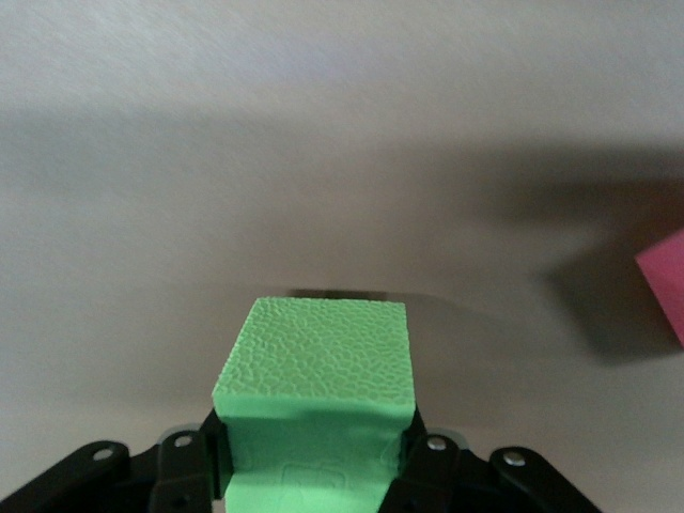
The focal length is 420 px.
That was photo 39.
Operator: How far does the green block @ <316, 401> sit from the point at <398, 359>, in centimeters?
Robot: around 3.2 centimetres
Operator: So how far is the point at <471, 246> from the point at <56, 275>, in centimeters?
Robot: around 19.1 centimetres
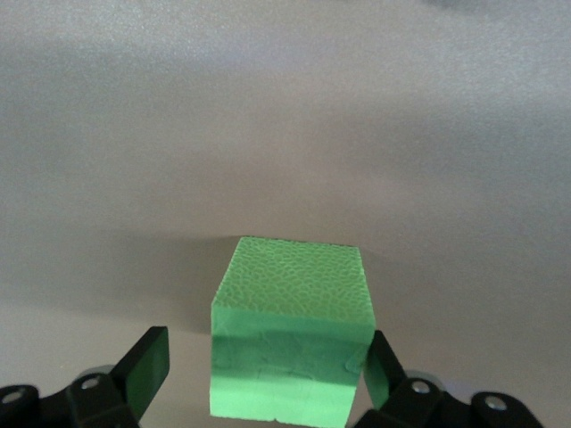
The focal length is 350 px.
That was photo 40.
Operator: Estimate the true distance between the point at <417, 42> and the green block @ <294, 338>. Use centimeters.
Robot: around 12.9 centimetres
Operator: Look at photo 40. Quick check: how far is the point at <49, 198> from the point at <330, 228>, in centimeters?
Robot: around 14.8 centimetres
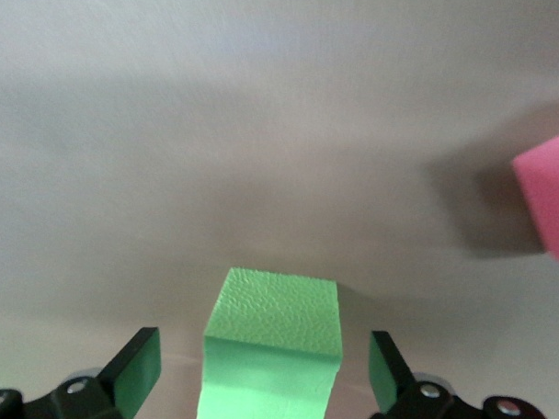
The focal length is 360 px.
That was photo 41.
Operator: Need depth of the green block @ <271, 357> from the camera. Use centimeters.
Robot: around 15.1 centimetres
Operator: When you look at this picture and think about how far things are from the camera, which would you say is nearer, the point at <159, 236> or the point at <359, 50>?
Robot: the point at <359, 50>
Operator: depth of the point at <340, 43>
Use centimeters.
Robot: around 16.1 centimetres
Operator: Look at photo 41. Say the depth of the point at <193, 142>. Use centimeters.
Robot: around 18.2 centimetres
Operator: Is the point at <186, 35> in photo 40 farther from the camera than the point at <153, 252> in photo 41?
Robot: no
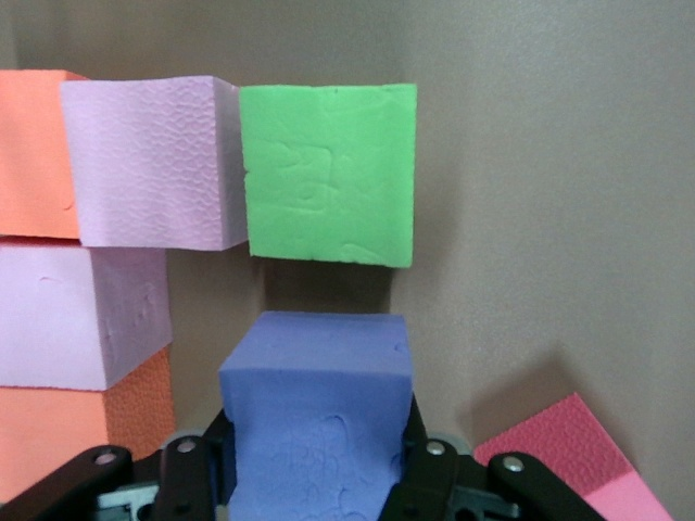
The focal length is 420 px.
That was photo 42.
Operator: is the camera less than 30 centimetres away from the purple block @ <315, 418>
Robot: yes
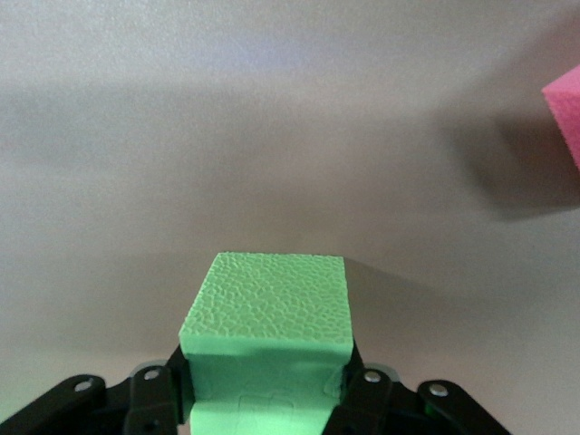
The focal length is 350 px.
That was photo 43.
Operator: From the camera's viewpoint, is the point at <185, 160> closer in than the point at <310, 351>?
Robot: no
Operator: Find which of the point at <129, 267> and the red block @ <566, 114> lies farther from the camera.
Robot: the point at <129, 267>
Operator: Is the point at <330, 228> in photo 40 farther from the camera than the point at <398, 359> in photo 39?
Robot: yes
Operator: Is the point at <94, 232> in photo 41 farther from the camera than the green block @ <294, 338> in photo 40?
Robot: yes
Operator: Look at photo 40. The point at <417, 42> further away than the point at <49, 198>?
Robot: no
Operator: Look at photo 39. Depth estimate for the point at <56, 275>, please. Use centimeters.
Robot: around 19.2 centimetres
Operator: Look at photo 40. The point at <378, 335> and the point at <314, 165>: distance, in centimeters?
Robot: around 8.1 centimetres
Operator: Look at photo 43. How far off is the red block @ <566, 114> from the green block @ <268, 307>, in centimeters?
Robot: around 13.5 centimetres
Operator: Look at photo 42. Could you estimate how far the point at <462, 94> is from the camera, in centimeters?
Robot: around 18.5 centimetres
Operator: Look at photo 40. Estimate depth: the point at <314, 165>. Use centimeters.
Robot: around 16.4 centimetres
